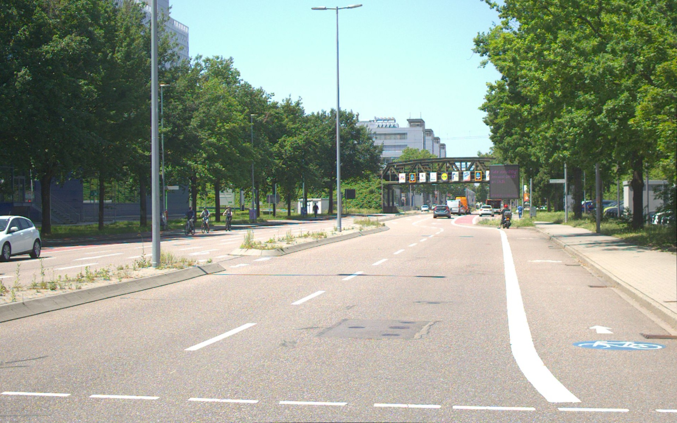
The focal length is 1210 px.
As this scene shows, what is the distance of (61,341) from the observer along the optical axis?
1323 cm

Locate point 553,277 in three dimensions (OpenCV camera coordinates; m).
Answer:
(4.75, 1.52, 26.41)

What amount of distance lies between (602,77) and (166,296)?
1939cm

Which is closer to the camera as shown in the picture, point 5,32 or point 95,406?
point 95,406

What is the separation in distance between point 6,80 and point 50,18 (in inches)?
152

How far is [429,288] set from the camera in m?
22.7

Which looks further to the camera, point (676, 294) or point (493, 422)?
point (676, 294)

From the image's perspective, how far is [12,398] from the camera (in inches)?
362

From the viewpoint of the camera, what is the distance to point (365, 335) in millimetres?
14432

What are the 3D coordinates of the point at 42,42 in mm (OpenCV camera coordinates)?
(-15566, -8681, 63964)

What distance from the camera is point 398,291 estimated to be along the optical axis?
21.7 meters

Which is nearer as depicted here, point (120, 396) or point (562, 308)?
point (120, 396)

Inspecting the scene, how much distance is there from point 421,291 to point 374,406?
1259cm

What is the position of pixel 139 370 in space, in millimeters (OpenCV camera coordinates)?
(-1778, 1465, 10935)

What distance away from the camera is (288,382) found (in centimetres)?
1033

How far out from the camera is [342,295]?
67.6 ft

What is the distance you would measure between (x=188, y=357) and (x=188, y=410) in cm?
302

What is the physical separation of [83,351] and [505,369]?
426cm

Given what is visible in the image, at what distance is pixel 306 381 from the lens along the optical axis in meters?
10.4

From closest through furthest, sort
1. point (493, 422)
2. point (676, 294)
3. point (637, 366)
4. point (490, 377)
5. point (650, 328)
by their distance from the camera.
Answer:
point (493, 422) → point (490, 377) → point (637, 366) → point (650, 328) → point (676, 294)

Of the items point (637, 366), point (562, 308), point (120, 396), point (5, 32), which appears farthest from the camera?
point (5, 32)

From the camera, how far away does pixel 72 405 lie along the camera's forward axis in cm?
899

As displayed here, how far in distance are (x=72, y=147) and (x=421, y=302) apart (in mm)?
46780
